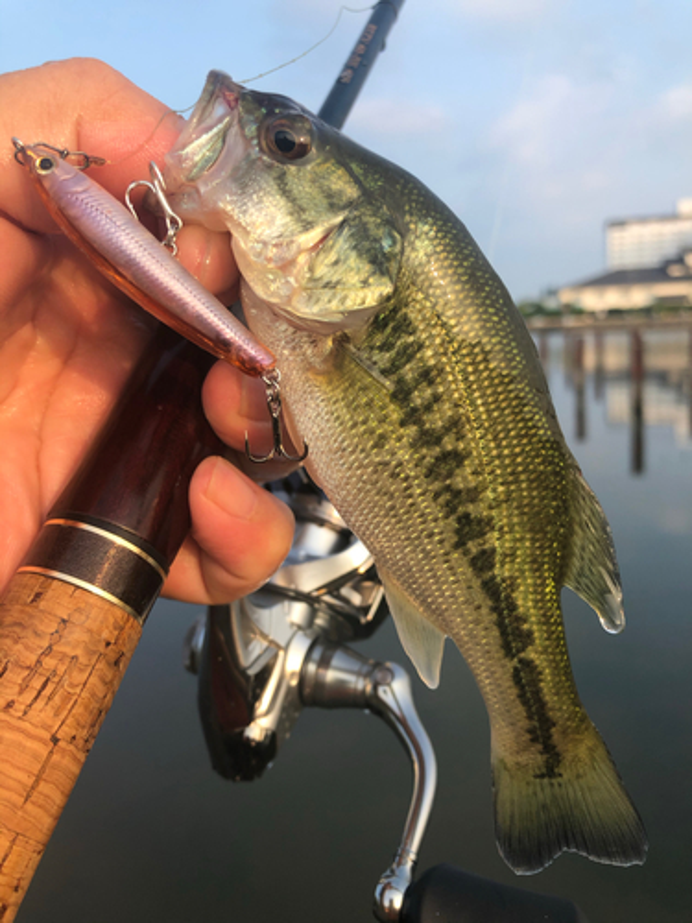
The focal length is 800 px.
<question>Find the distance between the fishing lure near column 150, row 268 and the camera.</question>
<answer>139 mm.</answer>
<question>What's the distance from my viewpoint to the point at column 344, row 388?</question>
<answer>166 mm.</answer>
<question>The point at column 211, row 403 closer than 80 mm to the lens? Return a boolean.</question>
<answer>False</answer>
